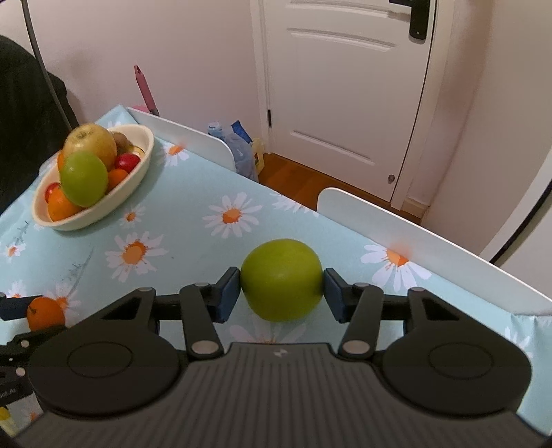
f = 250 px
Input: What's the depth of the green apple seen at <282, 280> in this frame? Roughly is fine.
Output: 12 cm
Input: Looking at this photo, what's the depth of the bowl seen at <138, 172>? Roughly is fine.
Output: 25 cm
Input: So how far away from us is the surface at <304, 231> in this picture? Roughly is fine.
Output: 22 cm
